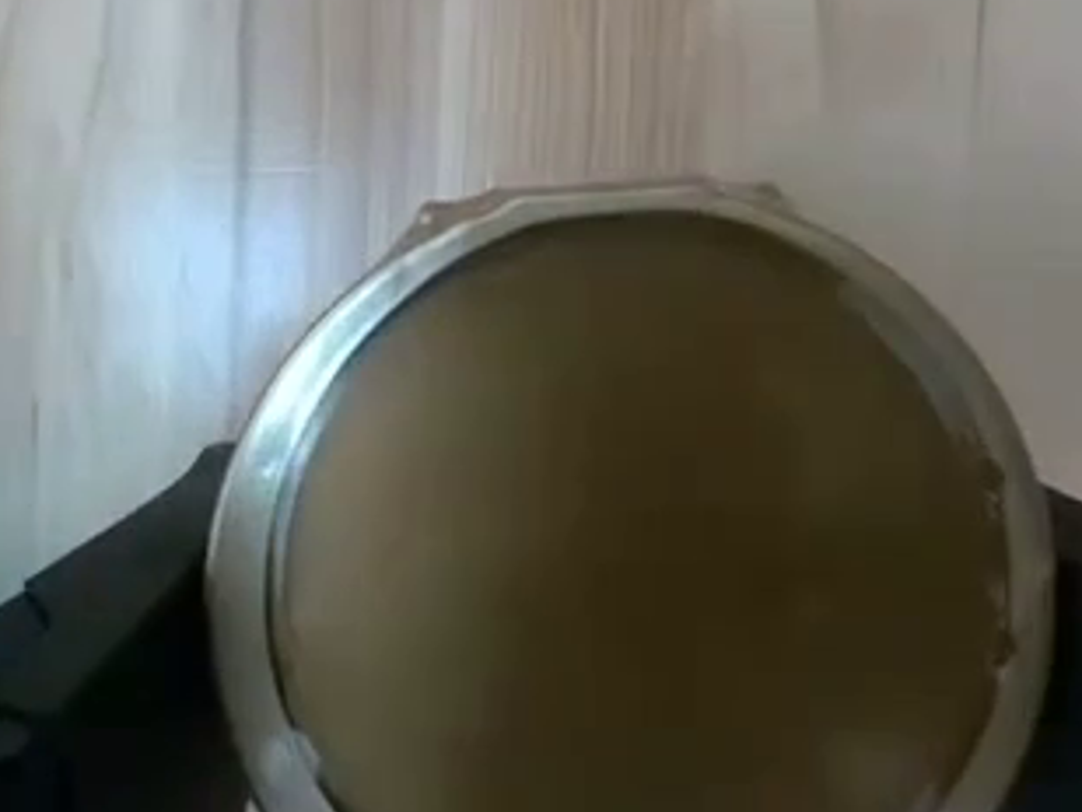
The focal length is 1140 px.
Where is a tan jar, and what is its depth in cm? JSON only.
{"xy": [632, 554], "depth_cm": 8.0}
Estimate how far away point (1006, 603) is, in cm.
7.9
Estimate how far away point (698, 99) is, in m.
0.191
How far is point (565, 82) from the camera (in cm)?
19.1
